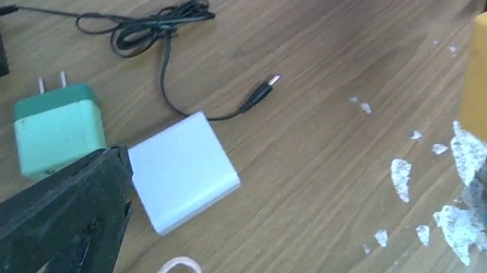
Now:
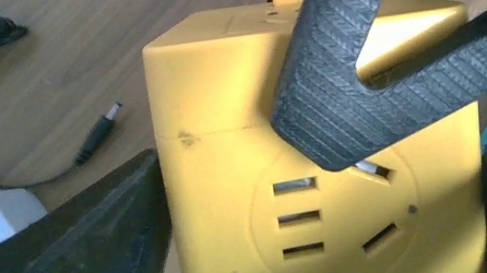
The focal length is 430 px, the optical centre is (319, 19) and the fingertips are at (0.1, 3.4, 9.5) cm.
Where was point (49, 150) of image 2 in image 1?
[219, 99]
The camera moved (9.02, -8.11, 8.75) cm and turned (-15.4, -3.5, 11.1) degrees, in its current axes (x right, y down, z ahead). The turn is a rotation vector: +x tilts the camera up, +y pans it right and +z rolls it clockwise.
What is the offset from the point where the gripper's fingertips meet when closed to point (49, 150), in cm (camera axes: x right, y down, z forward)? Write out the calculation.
Match in image 1: (219, 99)
Lens distortion: small
With the camera's turn undone = (219, 99) rotated by (15.4, 3.5, -11.1) degrees = (254, -2)
Disparity in x = 254 - 49 = 205 px
Pixels from centre = 254 - 319 = -65 px
Depth = (focal length * move right - pixels from centre * move ahead) / disparity = (430 * 9.02 - (-65) * 8.75) / 205 = (3878.6 - (-568.75)) / 205 = 4447.35 / 205 = 21.7 cm
Right of the camera ~ -13.8 cm
Down from the camera ~ 6.7 cm
From the fingertips = (right, down, depth) - fingertips = (-13.8, 6.7, 21.7) - (0.1, 3.4, 9.5) = (-13.9, 3.3, 12.2) cm
Between the fingers? no
